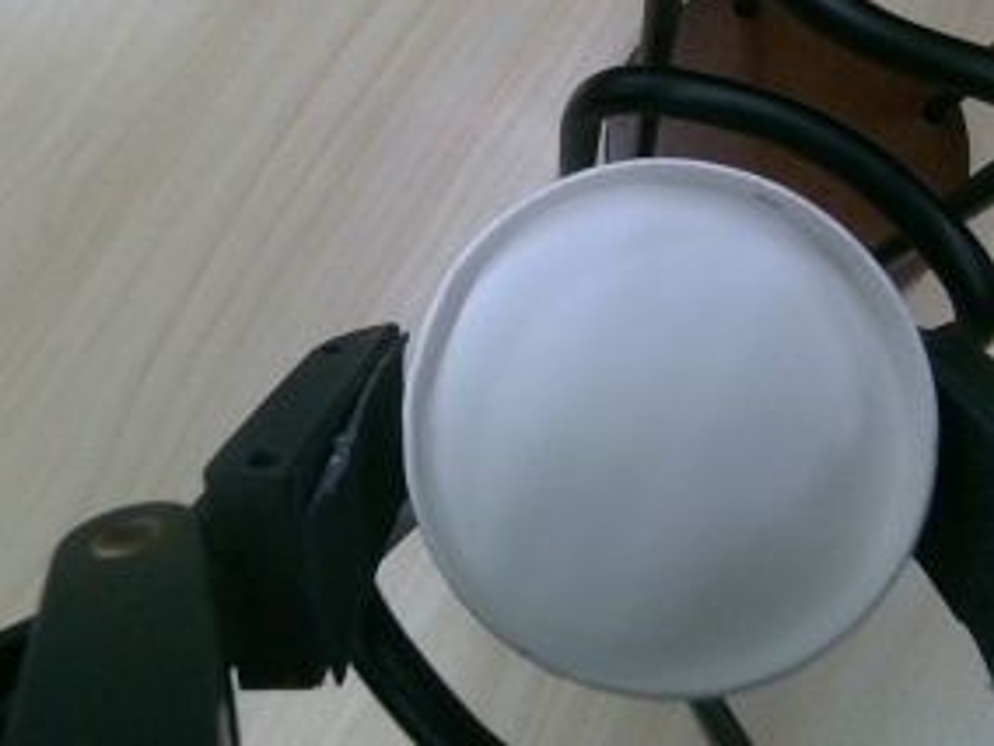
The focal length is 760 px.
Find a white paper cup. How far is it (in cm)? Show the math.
Pixel: (670, 404)
Opposite edges: (672, 162), (672, 695)
Size in pixels = 695 - 162 = 533 px
Physical size ~ 5.4 cm
Distance = focal length * physical size / size in pixels = 760 * 5.4 / 533 = 7.7 cm
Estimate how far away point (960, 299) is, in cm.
8.1
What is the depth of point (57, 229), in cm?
22.9
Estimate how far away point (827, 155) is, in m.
0.081
